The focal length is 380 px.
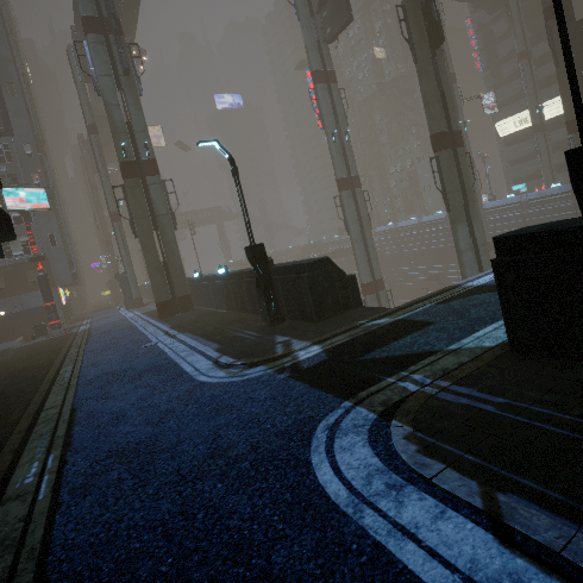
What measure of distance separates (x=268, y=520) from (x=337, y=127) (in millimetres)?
31327

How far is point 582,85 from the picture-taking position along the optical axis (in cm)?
2738

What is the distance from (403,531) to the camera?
11.5 ft

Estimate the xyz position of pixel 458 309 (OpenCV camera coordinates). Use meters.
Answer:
(4.39, 0.45, 9.79)

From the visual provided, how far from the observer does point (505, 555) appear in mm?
3029

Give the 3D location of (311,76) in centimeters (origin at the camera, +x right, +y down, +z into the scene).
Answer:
(173, -1848, 3105)

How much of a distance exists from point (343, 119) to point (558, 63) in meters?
17.3

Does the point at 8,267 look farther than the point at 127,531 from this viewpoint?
Yes

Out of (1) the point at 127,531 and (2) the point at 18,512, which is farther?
(2) the point at 18,512

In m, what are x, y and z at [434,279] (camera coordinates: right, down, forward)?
(22.91, -2.17, 59.27)

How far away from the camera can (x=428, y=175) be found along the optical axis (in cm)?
7357

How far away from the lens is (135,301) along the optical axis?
4025 cm

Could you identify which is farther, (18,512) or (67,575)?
(18,512)

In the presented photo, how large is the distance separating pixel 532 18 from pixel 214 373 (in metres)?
66.5

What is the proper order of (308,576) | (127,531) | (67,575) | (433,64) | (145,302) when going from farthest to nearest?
(145,302)
(433,64)
(127,531)
(67,575)
(308,576)

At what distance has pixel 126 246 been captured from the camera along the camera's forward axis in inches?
1565

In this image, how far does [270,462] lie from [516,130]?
65065mm

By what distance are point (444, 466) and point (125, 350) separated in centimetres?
1517

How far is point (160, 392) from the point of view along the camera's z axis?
31.2ft

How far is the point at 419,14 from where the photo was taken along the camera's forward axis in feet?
67.6

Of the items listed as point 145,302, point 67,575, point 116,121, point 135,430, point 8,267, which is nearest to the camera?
point 67,575

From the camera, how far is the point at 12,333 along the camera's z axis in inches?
1488

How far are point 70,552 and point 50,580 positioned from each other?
333mm
